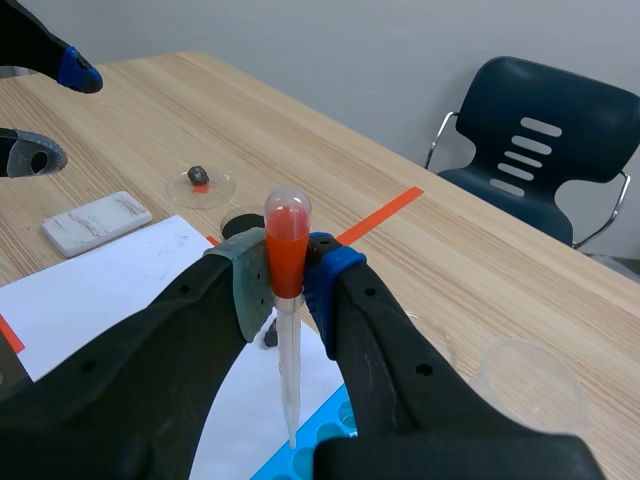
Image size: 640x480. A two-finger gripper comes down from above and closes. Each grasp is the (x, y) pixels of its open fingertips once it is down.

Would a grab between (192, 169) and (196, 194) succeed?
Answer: Yes

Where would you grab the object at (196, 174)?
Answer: [[173, 184], [222, 175]]

